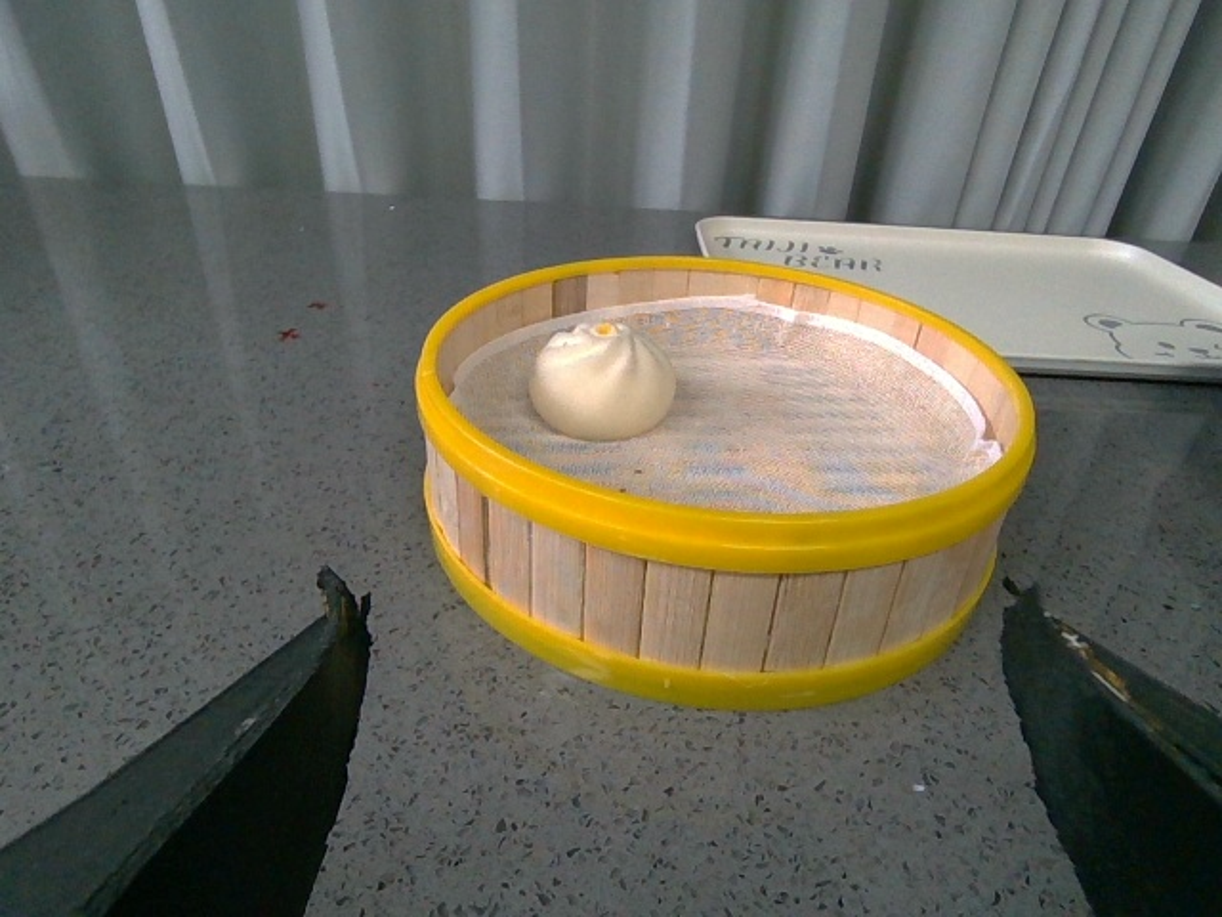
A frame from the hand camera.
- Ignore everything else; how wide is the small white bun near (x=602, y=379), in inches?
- 2.3 inches
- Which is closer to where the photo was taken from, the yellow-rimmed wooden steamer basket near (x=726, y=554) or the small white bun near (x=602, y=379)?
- the yellow-rimmed wooden steamer basket
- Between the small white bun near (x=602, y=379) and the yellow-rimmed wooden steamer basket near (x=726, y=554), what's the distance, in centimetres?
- 11.4 centimetres
